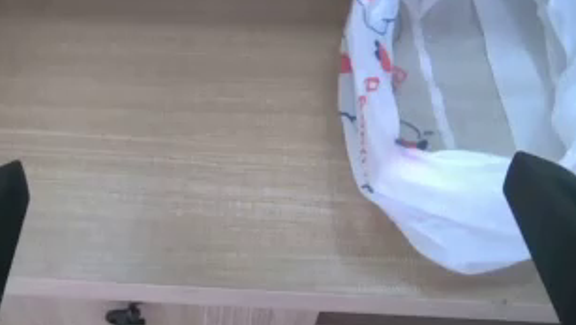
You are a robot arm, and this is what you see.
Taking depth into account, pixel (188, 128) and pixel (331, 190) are 12.7 cm apart.
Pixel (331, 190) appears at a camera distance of 49.3 cm.
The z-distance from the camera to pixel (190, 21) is 59.3 cm.
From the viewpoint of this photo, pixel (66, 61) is 54.2 cm away.
